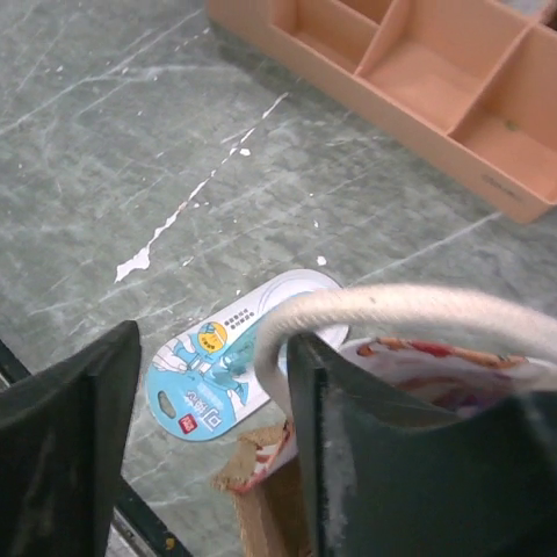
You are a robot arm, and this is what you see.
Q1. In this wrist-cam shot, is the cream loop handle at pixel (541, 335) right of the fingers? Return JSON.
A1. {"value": true}

